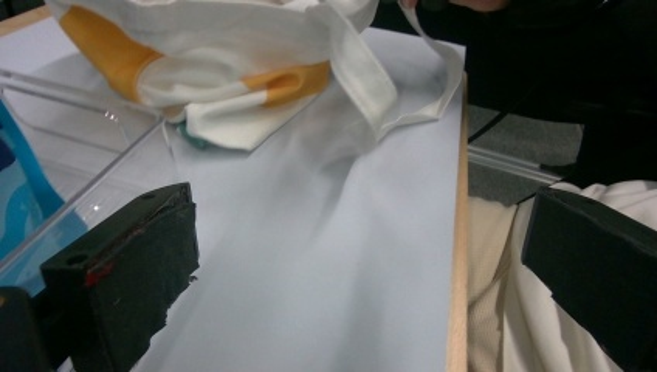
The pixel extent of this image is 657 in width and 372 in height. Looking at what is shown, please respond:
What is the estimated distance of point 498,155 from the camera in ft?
4.172

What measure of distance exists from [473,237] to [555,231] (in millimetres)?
247

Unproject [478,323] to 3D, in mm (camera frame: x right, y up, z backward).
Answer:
(118, -108, -264)

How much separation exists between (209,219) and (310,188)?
0.076 m

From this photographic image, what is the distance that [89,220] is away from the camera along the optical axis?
0.498ft

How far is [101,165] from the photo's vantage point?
25.6 cm

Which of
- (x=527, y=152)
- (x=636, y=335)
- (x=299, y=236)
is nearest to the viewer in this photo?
(x=636, y=335)

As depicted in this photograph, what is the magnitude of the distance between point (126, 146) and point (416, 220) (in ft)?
0.779

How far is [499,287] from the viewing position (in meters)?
0.279

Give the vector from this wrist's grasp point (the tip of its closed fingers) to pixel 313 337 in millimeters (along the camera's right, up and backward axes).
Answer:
(-18, -76, -71)

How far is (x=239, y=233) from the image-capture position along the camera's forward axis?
0.226 meters

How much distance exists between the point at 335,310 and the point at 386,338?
3.2 centimetres

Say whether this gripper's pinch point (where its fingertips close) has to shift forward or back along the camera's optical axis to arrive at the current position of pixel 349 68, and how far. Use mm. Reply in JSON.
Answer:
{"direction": "forward", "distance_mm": 72}

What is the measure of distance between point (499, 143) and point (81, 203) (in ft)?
4.706

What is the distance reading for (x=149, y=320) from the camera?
0.070 meters

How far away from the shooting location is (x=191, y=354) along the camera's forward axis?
17.3cm

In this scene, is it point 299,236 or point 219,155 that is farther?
point 219,155

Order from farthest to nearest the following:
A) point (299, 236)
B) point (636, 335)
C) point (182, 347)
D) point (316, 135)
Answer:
point (316, 135), point (299, 236), point (182, 347), point (636, 335)

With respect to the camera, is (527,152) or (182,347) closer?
(182,347)

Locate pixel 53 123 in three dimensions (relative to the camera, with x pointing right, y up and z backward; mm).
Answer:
(-234, 54, -284)

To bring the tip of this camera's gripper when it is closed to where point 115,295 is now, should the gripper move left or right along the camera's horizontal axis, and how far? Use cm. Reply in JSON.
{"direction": "left", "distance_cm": 4.8}

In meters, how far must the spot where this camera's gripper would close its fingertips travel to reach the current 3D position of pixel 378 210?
0.140

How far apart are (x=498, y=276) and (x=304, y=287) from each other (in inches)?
7.25

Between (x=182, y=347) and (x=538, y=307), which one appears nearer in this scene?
(x=182, y=347)

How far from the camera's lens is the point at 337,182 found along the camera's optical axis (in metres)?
0.265

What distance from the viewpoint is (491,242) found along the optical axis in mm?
307

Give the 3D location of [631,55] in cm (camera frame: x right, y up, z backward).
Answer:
(29.0, 12.6, -32.1)
